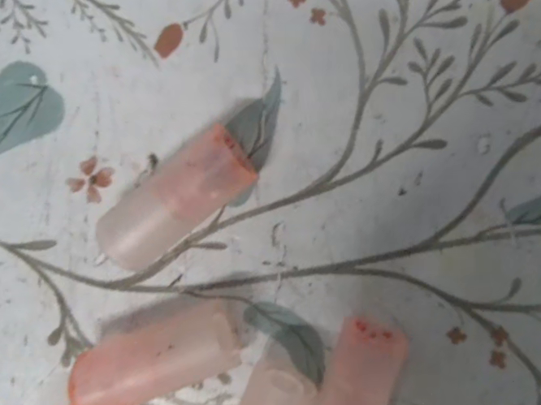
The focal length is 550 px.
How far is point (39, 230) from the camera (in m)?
0.136
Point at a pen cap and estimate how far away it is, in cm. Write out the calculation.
Pixel: (192, 185)
Endpoints: (105, 253), (240, 147)
Span in the image = √((240 - 105)² + (253 - 147)²) = 172 px
Real span ≈ 3.7 cm
Depth = focal length · real span / span in the image = 550 · 3.7 / 172 = 11.8 cm
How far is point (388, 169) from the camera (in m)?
0.129
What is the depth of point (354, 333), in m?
0.128
